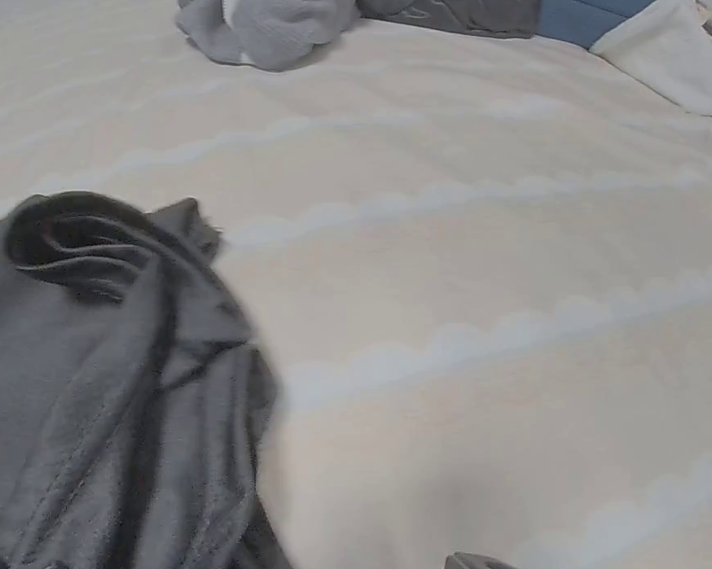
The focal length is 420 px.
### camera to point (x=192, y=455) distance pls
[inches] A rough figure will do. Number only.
4

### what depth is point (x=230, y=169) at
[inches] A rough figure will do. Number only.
8

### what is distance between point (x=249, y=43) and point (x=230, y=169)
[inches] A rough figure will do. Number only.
5

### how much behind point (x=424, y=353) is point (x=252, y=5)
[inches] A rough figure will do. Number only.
5

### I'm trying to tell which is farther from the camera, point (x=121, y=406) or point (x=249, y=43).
point (x=249, y=43)

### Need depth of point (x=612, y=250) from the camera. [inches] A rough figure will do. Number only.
8

